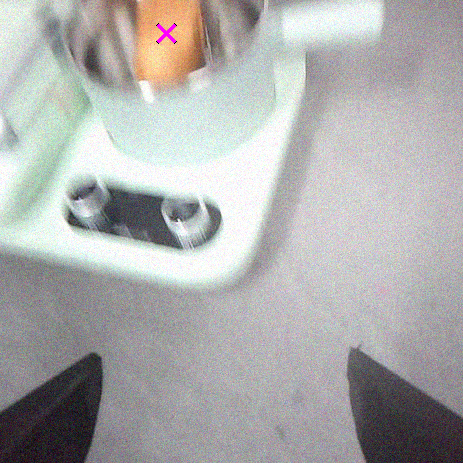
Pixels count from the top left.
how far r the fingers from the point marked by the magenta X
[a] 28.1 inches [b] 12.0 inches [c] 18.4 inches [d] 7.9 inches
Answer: b
